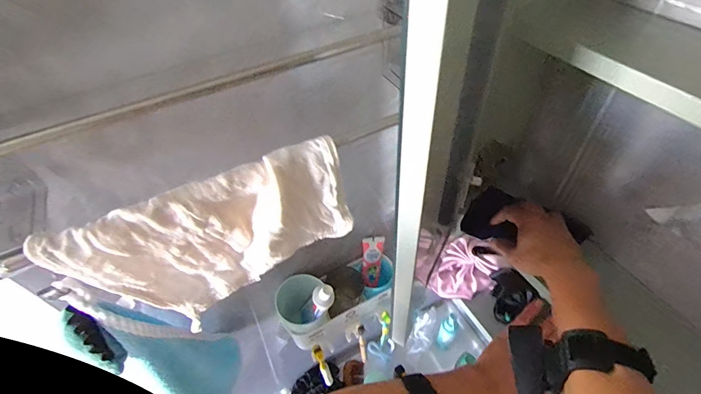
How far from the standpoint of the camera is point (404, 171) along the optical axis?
0.762ft

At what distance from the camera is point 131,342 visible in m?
0.350

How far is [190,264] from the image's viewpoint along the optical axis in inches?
11.89

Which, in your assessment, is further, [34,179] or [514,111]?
[514,111]

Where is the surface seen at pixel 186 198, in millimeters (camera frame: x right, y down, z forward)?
(-119, 1, 263)

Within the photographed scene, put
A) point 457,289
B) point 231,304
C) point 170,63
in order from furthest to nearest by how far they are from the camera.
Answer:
point 457,289, point 231,304, point 170,63

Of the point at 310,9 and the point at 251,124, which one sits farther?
the point at 251,124

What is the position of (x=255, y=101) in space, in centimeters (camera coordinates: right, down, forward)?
(-9.2, -9.3, 35.0)

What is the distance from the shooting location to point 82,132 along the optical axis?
0.245m

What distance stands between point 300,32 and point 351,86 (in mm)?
86

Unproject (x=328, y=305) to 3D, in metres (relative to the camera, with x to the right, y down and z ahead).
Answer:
(-0.032, 0.155, 0.517)

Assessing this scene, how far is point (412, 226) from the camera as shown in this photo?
0.267 meters

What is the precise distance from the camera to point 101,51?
0.266 m

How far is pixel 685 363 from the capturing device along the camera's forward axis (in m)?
0.511

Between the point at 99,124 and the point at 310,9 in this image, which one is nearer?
the point at 99,124

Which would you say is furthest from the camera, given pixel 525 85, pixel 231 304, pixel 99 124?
pixel 231 304

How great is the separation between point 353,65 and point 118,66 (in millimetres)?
208

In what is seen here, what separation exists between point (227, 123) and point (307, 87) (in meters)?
0.087

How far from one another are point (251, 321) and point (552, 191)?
51.4 cm

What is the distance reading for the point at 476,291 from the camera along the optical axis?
626 mm

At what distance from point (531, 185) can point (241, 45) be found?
0.446 meters

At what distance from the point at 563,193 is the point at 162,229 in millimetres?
488

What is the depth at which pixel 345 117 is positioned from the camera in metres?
0.410
